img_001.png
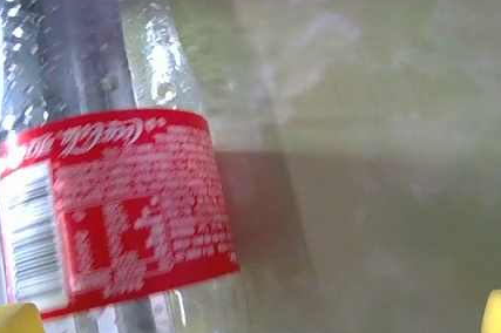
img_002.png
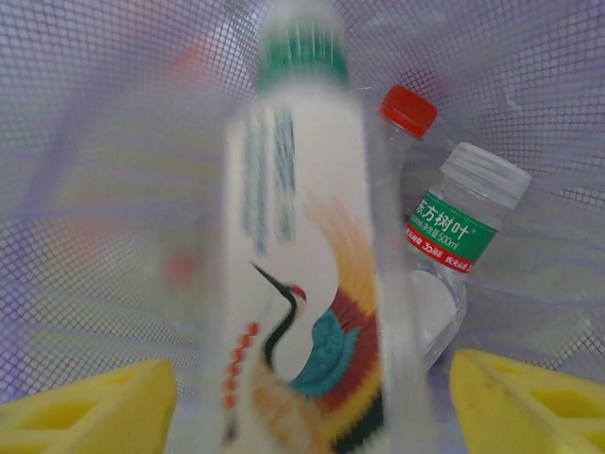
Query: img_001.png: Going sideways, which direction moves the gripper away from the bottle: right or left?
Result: Right
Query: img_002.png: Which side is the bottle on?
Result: Right
